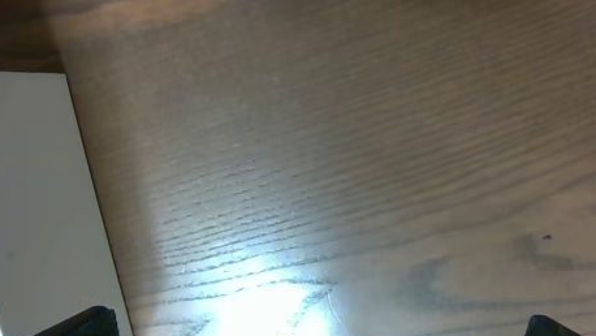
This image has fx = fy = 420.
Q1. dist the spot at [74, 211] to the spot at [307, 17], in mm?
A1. 171 millimeters.

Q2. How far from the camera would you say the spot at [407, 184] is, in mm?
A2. 260 millimeters.

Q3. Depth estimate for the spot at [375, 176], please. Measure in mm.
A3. 259 millimeters.

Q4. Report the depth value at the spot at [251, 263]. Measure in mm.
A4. 271 millimeters.

